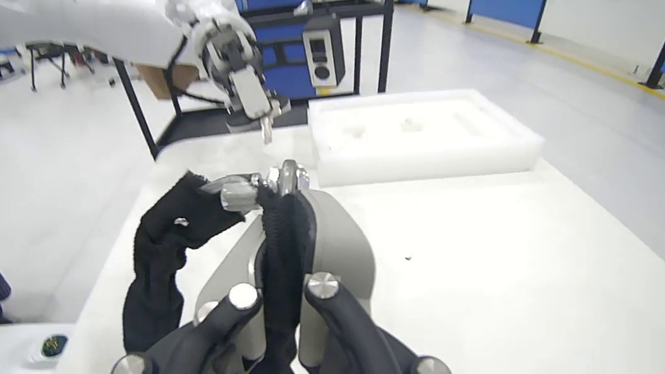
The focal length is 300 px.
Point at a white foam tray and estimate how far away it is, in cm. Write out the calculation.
Pixel: (444, 132)
Opposite edges: (314, 143), (527, 127)
Span in the image = sqrt((527 - 314)**2 + (143 - 127)**2) = 214 px
Actual span ~ 29.7 cm
Depth = focal length * actual span / span in the image = 300 * 29.7 / 214 = 41.6 cm
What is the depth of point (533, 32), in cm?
282.6
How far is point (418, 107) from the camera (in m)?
0.492
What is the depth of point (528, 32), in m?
3.134
